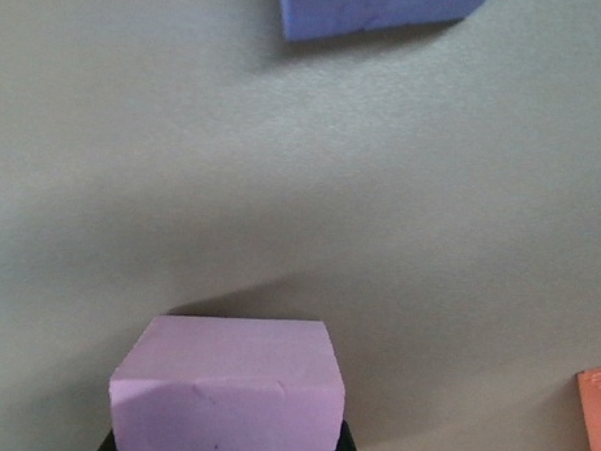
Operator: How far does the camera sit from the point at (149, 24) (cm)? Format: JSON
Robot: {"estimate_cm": 17.1}
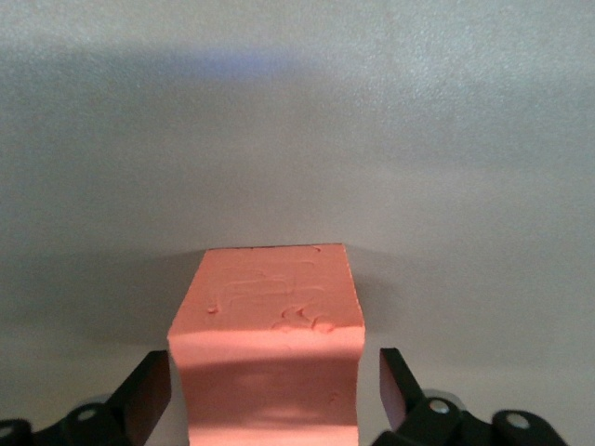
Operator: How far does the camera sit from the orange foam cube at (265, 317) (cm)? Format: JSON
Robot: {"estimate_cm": 11.4}
